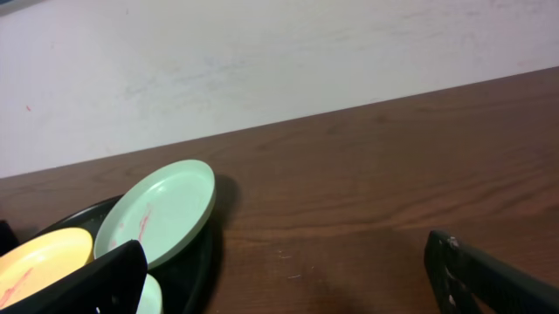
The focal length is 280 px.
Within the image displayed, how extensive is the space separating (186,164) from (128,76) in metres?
0.298

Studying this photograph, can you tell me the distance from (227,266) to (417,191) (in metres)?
0.242

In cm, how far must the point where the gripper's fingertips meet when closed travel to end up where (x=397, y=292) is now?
20.2

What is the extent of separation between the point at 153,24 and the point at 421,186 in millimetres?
551

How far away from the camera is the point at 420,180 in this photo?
35.9 cm

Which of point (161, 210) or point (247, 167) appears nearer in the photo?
point (161, 210)

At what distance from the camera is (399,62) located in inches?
21.57

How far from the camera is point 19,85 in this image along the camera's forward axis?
648 millimetres

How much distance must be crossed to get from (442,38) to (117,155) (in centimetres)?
76.9

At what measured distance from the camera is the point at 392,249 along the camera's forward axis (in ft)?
0.929

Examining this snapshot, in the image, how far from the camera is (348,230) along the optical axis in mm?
319

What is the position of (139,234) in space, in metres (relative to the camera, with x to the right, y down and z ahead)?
(-0.189, 0.108, 0.387)

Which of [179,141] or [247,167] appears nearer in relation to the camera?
[247,167]

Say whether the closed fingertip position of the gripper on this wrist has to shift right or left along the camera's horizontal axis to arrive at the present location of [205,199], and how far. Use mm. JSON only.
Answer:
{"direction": "left", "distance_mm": 97}

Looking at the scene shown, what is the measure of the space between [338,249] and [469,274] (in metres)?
0.237

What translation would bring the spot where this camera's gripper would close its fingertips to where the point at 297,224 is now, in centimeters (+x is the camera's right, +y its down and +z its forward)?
(2.5, 5.0, 25.4)

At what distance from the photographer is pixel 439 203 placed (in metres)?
0.318

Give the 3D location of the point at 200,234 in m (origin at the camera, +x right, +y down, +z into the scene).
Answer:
(-0.097, 0.099, 0.358)

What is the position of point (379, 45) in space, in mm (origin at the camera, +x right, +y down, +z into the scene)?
(195, -209, 535)

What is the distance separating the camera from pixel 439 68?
54.7 centimetres

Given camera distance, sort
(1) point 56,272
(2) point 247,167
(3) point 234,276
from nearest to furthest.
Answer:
(3) point 234,276 < (1) point 56,272 < (2) point 247,167

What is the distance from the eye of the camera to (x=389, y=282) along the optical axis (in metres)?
0.255

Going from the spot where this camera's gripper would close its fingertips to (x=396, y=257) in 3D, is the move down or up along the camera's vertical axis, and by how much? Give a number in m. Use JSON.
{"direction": "down", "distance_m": 0.064}

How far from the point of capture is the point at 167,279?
316 millimetres

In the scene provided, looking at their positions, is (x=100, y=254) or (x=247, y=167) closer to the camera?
(x=100, y=254)

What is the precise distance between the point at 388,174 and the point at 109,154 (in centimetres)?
67.9

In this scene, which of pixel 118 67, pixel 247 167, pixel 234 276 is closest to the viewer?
pixel 234 276
